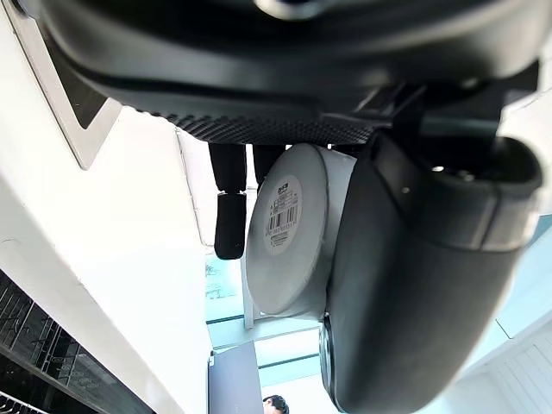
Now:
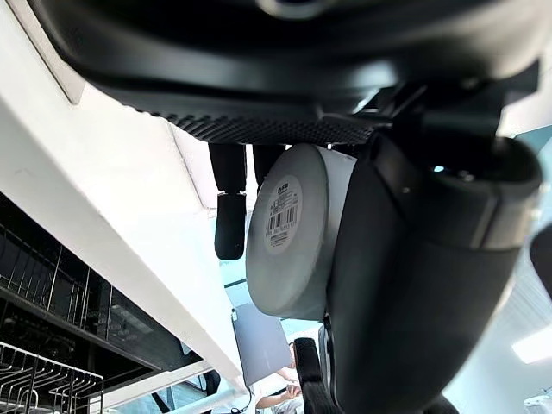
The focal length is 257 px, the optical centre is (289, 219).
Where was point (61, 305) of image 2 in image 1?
[25, 346]
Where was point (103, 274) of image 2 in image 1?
[72, 334]
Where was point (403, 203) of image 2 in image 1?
on the gripper
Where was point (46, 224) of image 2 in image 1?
[24, 287]
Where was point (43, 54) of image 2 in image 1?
[62, 126]
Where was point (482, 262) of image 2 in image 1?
on the gripper
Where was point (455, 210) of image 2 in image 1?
on the gripper
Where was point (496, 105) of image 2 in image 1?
on the gripper
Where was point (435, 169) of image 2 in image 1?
on the gripper
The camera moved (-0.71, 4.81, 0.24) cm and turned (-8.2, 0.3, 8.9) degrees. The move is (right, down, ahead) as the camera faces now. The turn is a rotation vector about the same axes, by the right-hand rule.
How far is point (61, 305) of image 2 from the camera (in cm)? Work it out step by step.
Same point in image 1: (25, 346)
Lens distortion: too large to triangulate
Estimated depth ~ 30.9 cm
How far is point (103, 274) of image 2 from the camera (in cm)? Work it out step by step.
Same point in image 1: (72, 334)
Lens distortion: small
With the camera's turn undone = (72, 334) rotated by (8.2, -0.3, -8.9) degrees = (99, 323)
Shift in y = 323 - 274 = 49 px
Pixels from centre = 323 - 219 = 104 px
Depth = (focal length * move down - pixels from centre * move ahead) / shift = (257 * 4.81 - 104 * 0.24) / 49 = (1236.17 - 24.96) / 49 = 1211.21 / 49 = 24.7 cm
